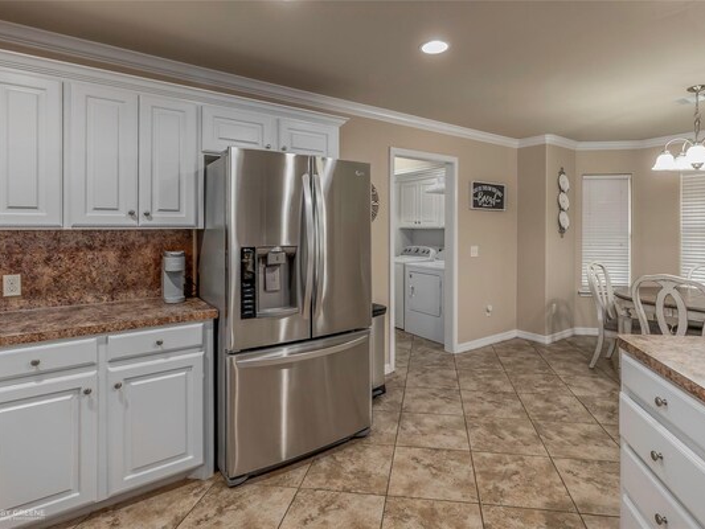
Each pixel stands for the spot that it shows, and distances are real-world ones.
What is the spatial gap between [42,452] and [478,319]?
13.2 feet

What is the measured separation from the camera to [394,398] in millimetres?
3472

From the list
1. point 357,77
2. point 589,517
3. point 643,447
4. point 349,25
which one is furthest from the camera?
point 357,77

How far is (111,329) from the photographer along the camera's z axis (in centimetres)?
210

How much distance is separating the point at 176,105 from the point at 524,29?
2043 millimetres

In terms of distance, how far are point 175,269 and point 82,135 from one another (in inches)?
33.8

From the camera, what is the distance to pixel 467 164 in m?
4.60

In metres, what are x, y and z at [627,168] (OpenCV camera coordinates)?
(3.41, -1.19, 5.07)

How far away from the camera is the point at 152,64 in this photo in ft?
9.16

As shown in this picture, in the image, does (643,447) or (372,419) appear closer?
(643,447)

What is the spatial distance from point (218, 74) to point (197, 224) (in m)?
1.13

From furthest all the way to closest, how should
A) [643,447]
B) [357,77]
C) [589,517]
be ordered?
[357,77] → [589,517] → [643,447]

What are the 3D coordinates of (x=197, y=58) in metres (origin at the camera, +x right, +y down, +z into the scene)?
(-0.99, -1.32, 2.78)

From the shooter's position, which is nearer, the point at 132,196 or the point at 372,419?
the point at 132,196

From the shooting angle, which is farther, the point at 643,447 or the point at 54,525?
the point at 54,525

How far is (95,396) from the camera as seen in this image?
2081 mm

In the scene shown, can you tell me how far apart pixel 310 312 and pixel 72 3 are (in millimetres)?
1956

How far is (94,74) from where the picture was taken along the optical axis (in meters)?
2.33

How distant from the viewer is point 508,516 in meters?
2.01

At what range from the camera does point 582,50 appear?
2570mm

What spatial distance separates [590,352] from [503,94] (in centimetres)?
300

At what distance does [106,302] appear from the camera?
8.79 ft

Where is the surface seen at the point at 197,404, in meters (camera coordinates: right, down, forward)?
(-0.83, 0.76, 2.35)
